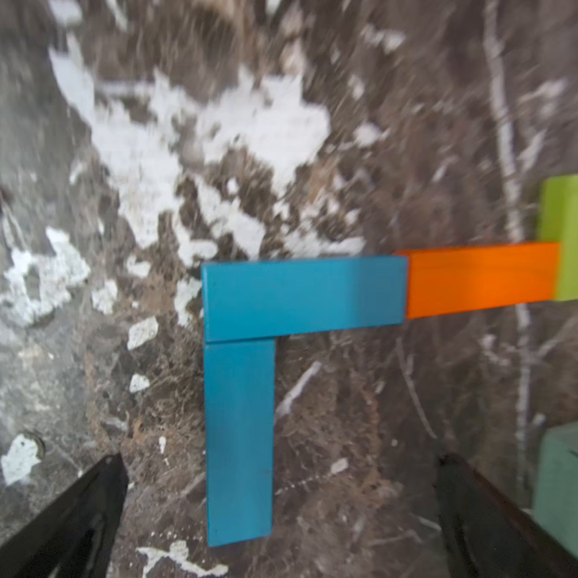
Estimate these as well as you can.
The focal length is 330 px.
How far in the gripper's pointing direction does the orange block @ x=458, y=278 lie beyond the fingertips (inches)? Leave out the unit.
3.0
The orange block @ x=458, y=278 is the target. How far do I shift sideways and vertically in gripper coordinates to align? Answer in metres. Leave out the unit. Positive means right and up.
[+0.083, +0.023]
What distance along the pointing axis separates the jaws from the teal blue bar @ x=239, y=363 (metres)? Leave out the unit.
0.045
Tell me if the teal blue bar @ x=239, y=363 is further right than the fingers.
nope
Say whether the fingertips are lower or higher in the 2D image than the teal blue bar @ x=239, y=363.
lower
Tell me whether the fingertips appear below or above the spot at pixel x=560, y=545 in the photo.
above
